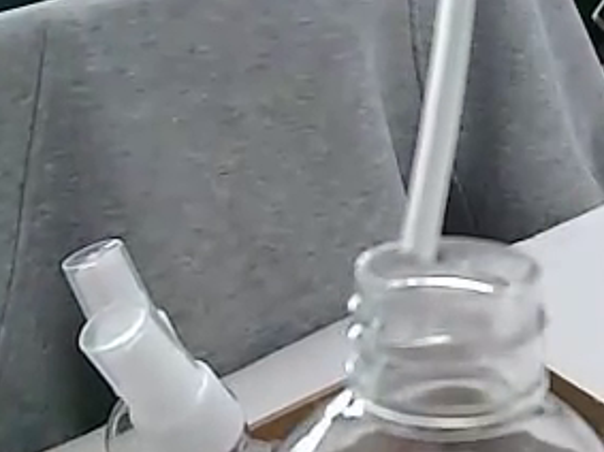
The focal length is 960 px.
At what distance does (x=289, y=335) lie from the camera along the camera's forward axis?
51.8cm

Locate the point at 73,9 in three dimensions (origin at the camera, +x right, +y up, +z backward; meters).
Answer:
(-0.102, 0.097, -0.456)

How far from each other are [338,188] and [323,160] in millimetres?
17

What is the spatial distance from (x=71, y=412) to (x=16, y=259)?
0.094m

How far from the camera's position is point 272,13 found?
0.493 metres

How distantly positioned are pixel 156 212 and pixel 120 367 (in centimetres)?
26.7

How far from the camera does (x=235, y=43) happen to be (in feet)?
1.596

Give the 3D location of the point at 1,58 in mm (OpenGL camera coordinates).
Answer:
(-132, 73, -449)

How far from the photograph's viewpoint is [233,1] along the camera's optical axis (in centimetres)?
48.4

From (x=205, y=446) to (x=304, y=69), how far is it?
0.306m

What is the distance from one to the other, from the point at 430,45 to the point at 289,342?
7.58 inches

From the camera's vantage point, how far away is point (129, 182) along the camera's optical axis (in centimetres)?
47.6

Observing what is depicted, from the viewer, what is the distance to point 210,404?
230 mm

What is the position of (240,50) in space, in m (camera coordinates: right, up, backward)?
(-0.030, 0.086, -0.487)

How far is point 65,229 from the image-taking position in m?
0.485

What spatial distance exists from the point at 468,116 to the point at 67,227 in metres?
0.255

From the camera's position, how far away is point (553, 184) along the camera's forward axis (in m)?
0.598

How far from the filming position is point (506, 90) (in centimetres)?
58.6
